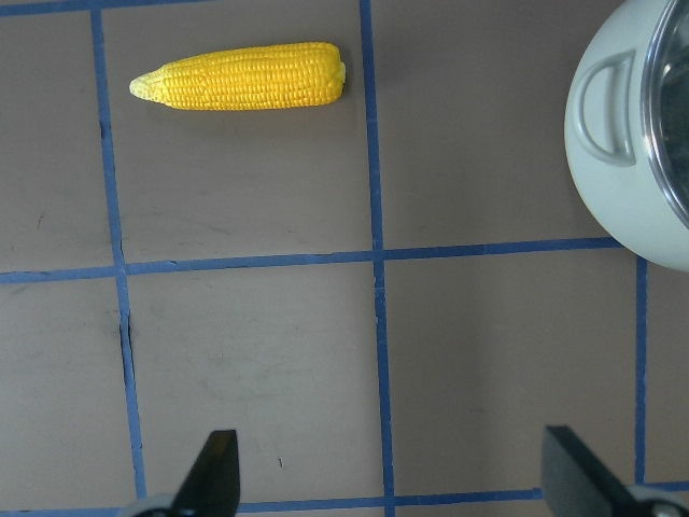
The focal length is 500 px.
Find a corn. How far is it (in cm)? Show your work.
Position in the image: (242, 78)
Edge pixels: (129, 88), (346, 71)
Size in pixels = √((346 − 129)² + (88 − 71)²) = 218 px
True size ≈ 18.9 cm
Depth = focal length × true size ÷ size in pixels = 500 × 18.9 ÷ 218 = 43.3 cm
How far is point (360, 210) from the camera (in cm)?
45.7
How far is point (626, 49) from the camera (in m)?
0.331
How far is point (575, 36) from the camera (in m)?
0.439
